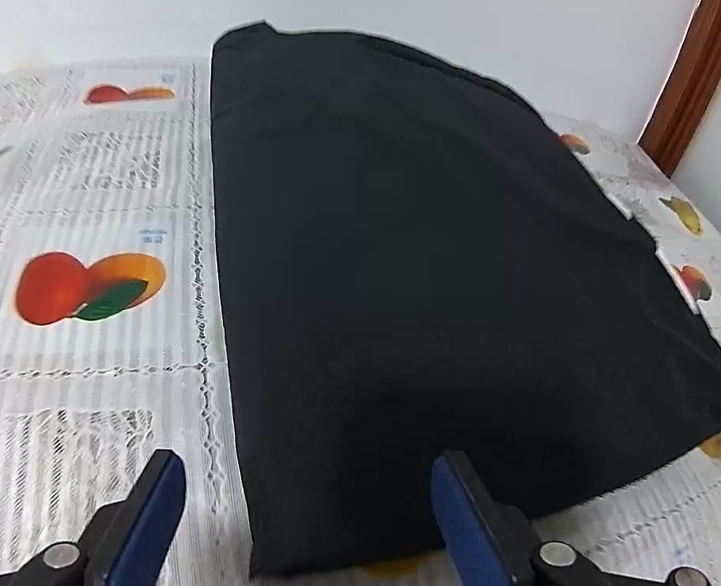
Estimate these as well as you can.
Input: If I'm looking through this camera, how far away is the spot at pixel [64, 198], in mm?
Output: 262 mm.
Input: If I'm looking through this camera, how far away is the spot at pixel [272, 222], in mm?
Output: 219 mm.
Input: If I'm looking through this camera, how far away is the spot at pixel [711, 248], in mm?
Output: 462 mm.
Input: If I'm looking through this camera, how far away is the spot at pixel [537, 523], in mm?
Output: 187 mm.
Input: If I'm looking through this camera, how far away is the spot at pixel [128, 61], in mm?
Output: 424 mm.
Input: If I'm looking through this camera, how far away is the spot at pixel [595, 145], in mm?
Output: 574 mm.
